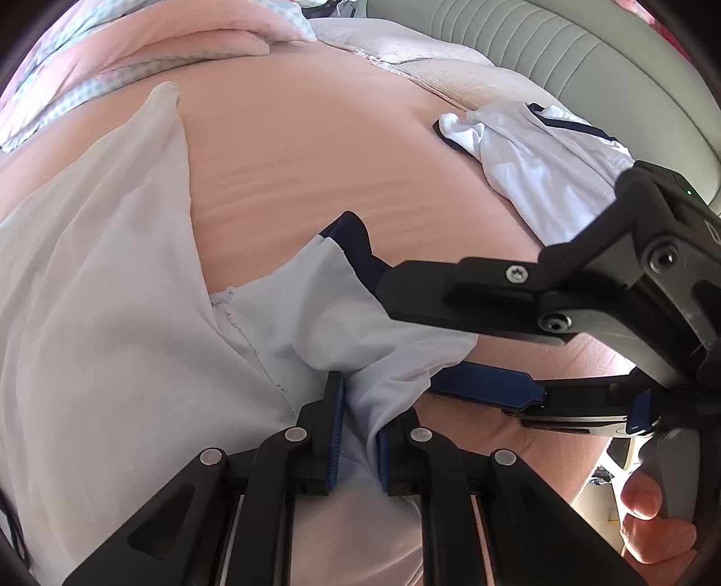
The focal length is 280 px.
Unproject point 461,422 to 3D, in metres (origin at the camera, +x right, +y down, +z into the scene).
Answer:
(0.052, 0.057, 0.125)

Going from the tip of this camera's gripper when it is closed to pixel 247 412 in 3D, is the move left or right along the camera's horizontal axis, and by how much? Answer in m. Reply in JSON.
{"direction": "left", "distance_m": 0.046}

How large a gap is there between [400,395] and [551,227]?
0.224m

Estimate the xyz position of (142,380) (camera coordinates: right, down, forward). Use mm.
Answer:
(-97, 33, 95)

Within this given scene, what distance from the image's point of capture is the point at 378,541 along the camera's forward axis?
0.291 ft

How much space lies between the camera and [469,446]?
0.120m

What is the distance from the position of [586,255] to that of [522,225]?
8.05 inches

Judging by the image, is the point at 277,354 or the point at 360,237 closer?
the point at 277,354

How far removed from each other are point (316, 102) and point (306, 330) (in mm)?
294

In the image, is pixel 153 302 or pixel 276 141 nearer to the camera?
pixel 153 302

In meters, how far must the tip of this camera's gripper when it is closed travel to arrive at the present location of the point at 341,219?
0.087

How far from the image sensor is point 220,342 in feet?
0.367

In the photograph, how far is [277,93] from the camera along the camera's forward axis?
0.881ft

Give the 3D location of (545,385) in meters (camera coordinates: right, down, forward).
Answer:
(0.091, 0.038, 0.110)

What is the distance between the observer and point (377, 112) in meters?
0.274

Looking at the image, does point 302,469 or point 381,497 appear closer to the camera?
point 302,469

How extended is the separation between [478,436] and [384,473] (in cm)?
7.6

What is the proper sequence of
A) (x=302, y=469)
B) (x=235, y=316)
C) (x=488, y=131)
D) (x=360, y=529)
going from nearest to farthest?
1. (x=302, y=469)
2. (x=360, y=529)
3. (x=235, y=316)
4. (x=488, y=131)

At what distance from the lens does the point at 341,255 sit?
0.139 metres

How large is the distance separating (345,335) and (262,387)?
0.043 metres

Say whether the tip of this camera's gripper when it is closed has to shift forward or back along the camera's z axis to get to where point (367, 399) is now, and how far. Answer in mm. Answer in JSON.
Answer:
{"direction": "back", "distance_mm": 30}

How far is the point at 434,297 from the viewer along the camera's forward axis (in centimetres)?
8.0

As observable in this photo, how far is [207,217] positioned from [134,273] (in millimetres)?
63

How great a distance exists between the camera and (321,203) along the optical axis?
178mm

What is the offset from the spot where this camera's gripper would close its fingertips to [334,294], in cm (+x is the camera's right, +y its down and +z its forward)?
(-1.1, -4.1, 0.1)

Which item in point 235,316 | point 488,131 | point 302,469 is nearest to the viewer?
point 302,469

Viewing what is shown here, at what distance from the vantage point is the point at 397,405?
9.2 cm
